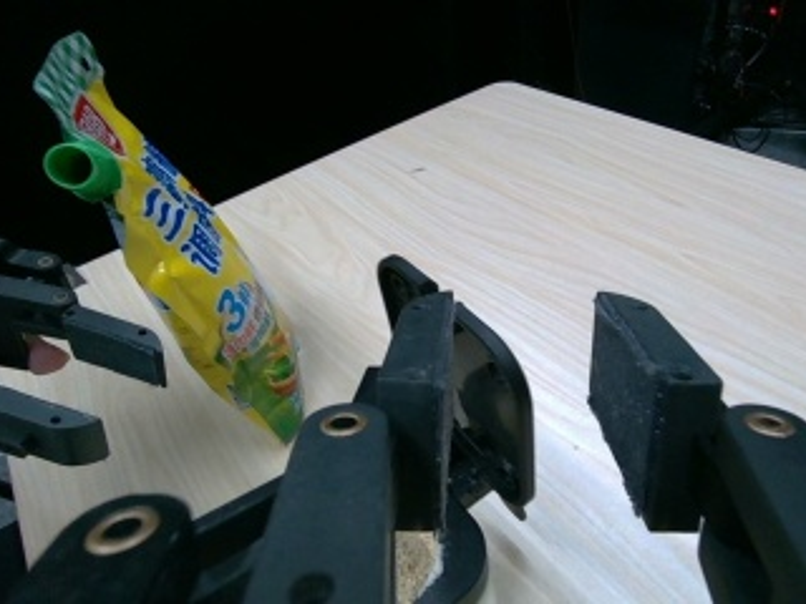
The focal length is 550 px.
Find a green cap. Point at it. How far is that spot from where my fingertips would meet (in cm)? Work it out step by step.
Where the fingertips would meet: at (521, 333), depth ≈ 11.2 cm
Green cap: at (79, 164), depth ≈ 19.9 cm
Forward = object depth - fingertip depth = 19.9 - 11.2 = 8.7 cm
Right of the fingertips ≈ -15.5 cm
Down from the fingertips ≈ -5.7 cm
Distance = √(forward² + right² + down²) = √(8.7² + (-15.5)² + (-5.7)²) = 18.7 cm
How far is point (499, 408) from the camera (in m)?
0.151
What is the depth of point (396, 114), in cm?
151.0
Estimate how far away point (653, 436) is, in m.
0.076
